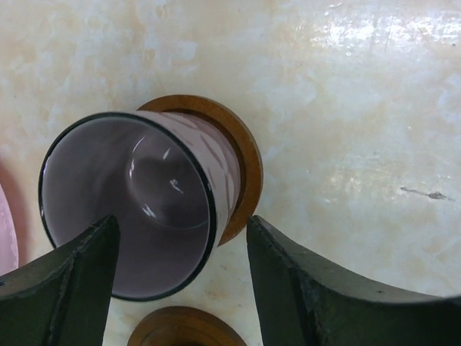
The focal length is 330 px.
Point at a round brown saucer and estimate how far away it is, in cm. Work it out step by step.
Position in the image: (180, 335)
Edge pixels: (132, 335), (238, 335)
Span in the image = 238 − 132 = 106 px
Real span ≈ 8.8 cm
Depth = focal length × real span ÷ span in the image = 330 × 8.8 ÷ 106 = 27.4 cm
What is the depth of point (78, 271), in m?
0.093
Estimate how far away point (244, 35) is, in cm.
20.0
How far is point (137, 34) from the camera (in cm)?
22.2
